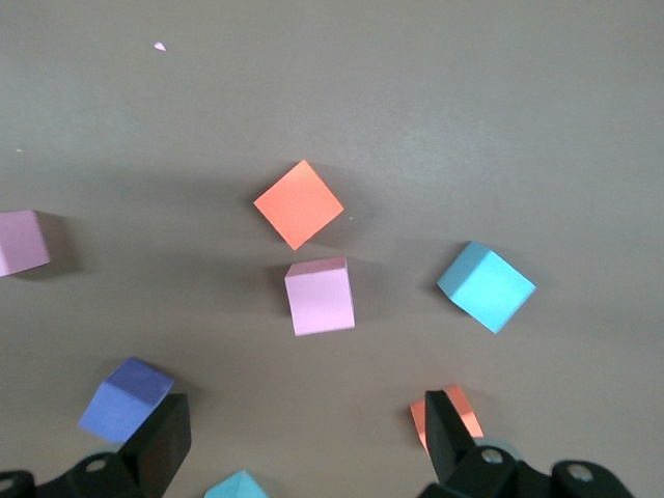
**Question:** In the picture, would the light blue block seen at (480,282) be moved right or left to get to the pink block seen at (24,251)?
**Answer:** left

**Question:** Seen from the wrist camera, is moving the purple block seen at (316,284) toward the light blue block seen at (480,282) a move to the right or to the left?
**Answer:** right

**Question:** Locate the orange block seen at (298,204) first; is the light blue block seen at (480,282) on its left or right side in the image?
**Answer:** right

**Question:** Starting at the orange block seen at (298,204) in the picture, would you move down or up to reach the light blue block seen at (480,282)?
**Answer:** down

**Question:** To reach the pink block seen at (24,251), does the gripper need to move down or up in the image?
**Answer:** up

